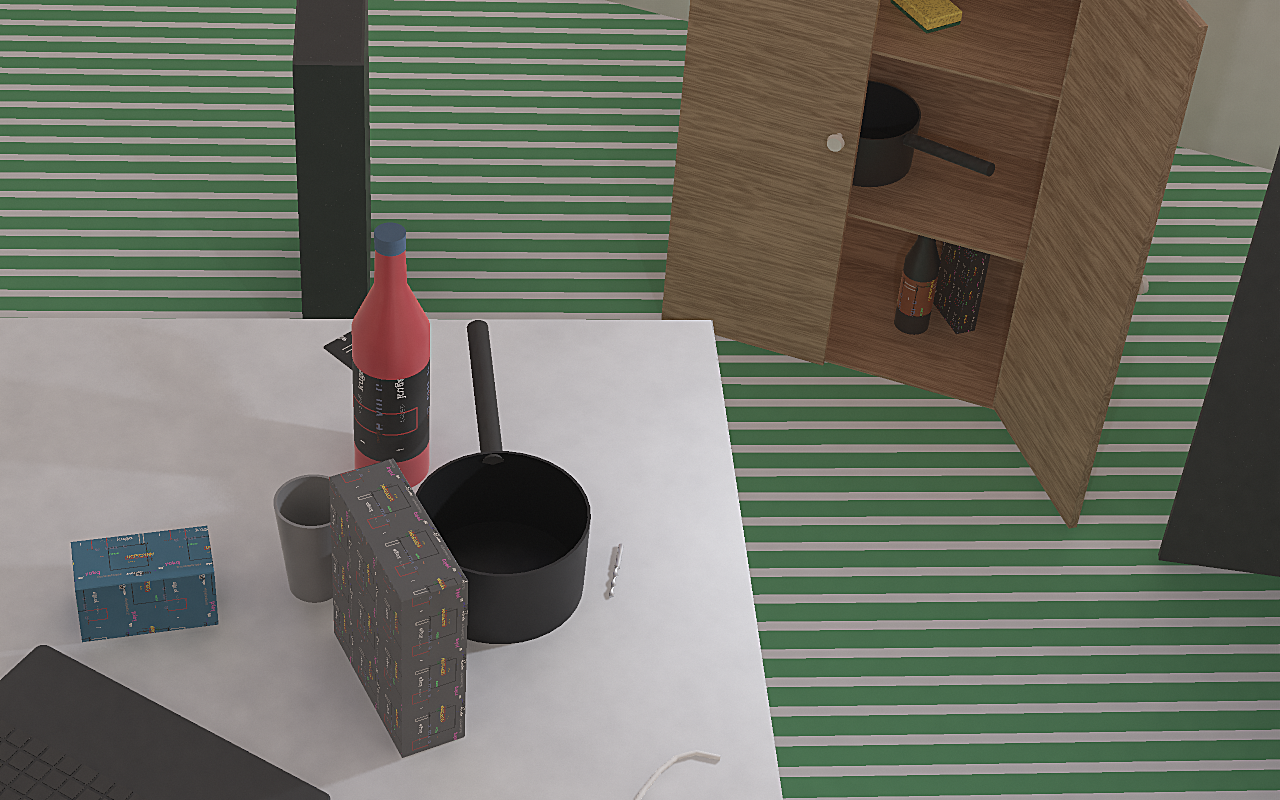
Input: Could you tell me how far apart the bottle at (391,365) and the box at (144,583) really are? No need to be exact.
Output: The actual distance between the bottle at (391,365) and the box at (144,583) is close to 0.3 m.
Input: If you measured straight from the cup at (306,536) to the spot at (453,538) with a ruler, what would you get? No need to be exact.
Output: The spot at (453,538) lies at a distance from the cup at (306,536) of about 0.2 m.
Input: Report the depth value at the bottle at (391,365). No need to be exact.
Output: The camera sees the bottle at (391,365) at a depth of 2.3 m.
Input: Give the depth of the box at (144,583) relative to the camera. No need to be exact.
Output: Seen from the camera, the box at (144,583) lies at a depth of 2.2 m.
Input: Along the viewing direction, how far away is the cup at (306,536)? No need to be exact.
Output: From the viewpoint of this photo, the cup at (306,536) is 2.2 m away.
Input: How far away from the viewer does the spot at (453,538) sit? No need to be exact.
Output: The camera sees the spot at (453,538) at a depth of 2.3 m.
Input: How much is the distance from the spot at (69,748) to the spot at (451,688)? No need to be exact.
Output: The distance from the spot at (69,748) to the spot at (451,688) is 0.3 m.
